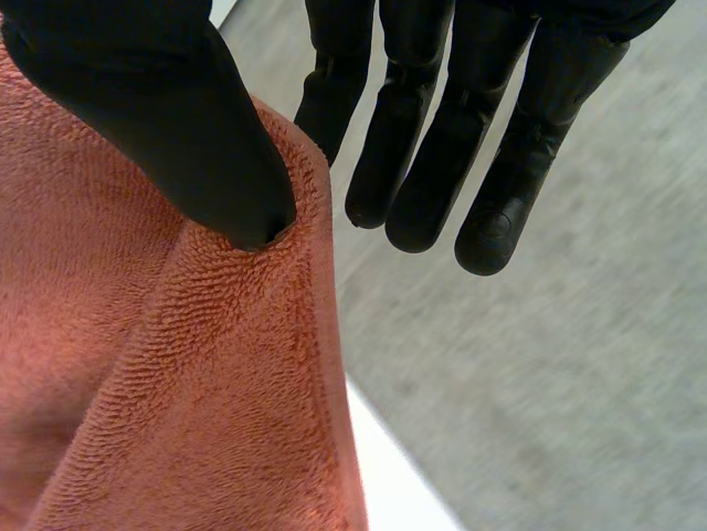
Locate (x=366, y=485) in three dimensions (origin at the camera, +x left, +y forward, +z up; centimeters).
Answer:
(-2.2, 57.2, -29.4)

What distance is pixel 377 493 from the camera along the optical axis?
57.2 cm

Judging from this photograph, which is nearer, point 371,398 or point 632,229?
point 632,229

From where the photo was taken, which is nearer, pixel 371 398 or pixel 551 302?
pixel 551 302

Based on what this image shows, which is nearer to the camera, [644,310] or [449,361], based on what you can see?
[644,310]

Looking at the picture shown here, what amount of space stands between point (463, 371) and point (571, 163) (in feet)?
1.107

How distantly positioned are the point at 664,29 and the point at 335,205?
20.56 inches

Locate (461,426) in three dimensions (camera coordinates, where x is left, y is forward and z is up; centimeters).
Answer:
(-16.9, 65.9, -25.0)

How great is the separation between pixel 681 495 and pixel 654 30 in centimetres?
59.1

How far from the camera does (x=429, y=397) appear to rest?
683mm

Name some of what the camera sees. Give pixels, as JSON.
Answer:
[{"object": "towel", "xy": [166, 376]}]

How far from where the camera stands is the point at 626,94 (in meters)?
0.575

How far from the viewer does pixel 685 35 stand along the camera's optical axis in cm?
54.9

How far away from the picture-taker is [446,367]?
2.206ft

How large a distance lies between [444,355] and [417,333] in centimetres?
5.5

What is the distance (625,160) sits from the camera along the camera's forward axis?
1.881ft

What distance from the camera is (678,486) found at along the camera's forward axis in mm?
536

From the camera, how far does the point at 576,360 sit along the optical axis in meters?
0.592
